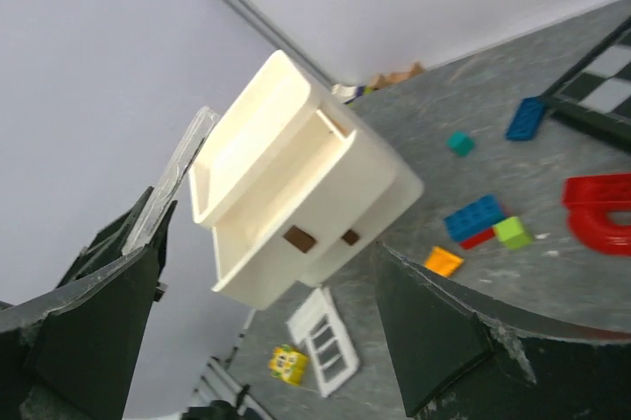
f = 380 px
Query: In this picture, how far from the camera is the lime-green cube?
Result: Roughly 419mm.
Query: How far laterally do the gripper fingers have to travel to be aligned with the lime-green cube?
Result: 276mm to the right.
